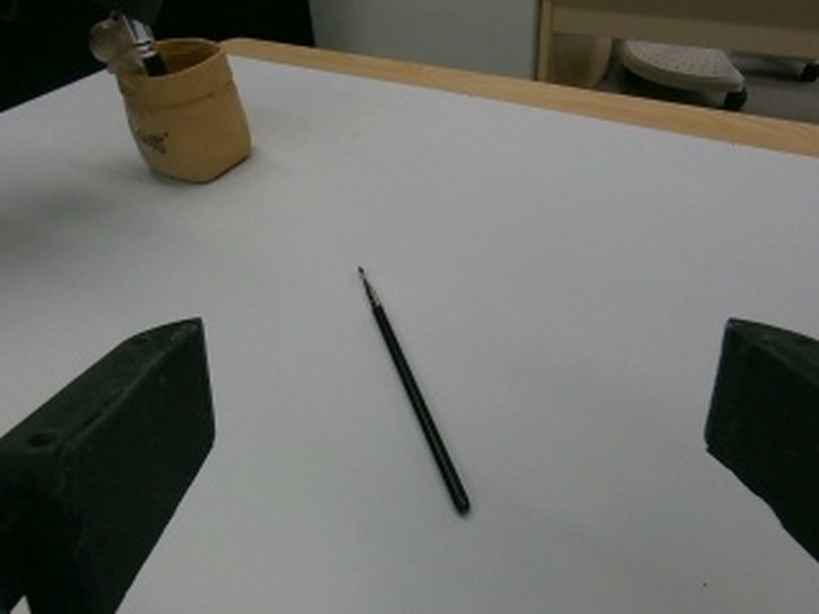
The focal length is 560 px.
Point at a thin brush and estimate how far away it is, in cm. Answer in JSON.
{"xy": [413, 385], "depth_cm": 24.2}
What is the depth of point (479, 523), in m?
0.198
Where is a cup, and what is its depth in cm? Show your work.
Location: (185, 121)
Endpoints: (160, 42), (206, 180)
Apparent span = √((206 − 160)² + (180 − 42)²) = 145 px
True span ≈ 10.4 cm
Distance from the camera = focal length × true span ÷ apparent span = 560 × 10.4 ÷ 145 = 40.2 cm
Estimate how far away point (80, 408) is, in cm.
6.7
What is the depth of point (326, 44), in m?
1.616
